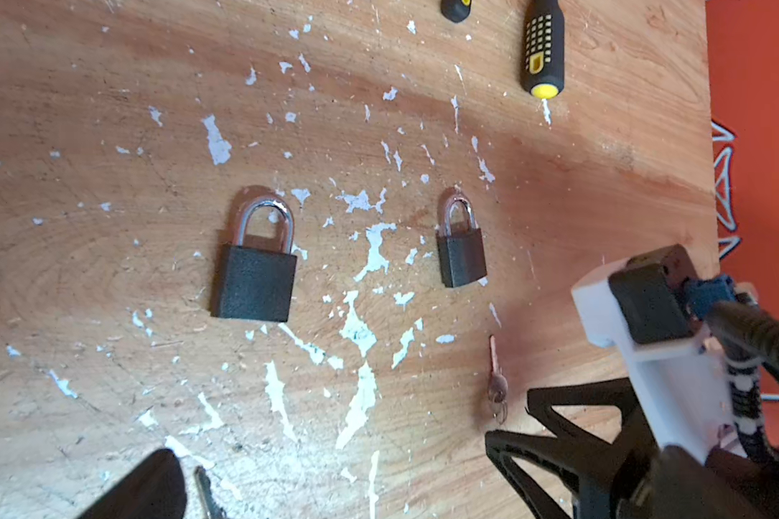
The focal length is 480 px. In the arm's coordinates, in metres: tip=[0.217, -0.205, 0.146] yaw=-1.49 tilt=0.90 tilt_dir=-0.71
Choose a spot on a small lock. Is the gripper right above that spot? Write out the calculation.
Small lock: at (461, 247)
Going straight down, the gripper lands at: (183, 363)
Error right in the picture ≈ 0.149 m
Error up in the picture ≈ 0.046 m
Picture right, in the arm's axes = (cos(yaw), sin(yaw)) = (cos(-1.49), sin(-1.49)) = (0.081, -0.997)
Picture up, in the arm's axes = (-sin(yaw), cos(yaw)) = (0.997, 0.081)
Move = error right × picture right + error up × picture up = 0.149 × (0.081, -0.997) + 0.046 × (0.997, 0.081) = (0.058, -0.145) m
Target = tip + move = (0.217, -0.205) + (0.058, -0.145) = (0.275, -0.350) m
Length of the move = √(0.058² + (-0.145)²) = 0.156 m
Lined up (within 0.02 m)? 0.156 ≥ 0.02, so no
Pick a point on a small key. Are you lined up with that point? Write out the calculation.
Small key: at (497, 378)
Going straight down, the gripper lands at: (183, 363)
Error right in the picture ≈ 0.195 m
Error up in the picture ≈ -0.034 m
Picture right, in the arm's axes = (cos(yaw), sin(yaw)) = (cos(-1.49), sin(-1.49)) = (0.081, -0.997)
Picture up, in the arm's axes = (-sin(yaw), cos(yaw)) = (0.997, 0.081)
Move = error right × picture right + error up × picture up = 0.195 × (0.081, -0.997) + (-0.034) × (0.997, 0.081) = (-0.018, -0.197) m
Target = tip + move = (0.217, -0.205) + (-0.018, -0.197) = (0.199, -0.402) m
Length of the move = √((-0.018)² + (-0.197)²) = 0.198 m
Lined up (within 0.02 m)? 0.198 ≥ 0.02, so no
